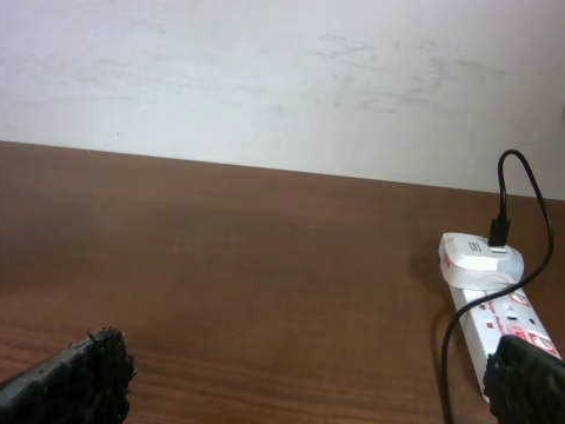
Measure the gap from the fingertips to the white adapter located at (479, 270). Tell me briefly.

Around 293 mm to the white adapter located at (479, 270).

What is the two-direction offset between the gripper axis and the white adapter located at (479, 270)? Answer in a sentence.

The alignment correction needed for the white adapter located at (479, 270) in gripper coordinates is 149 mm to the right and 121 mm down.

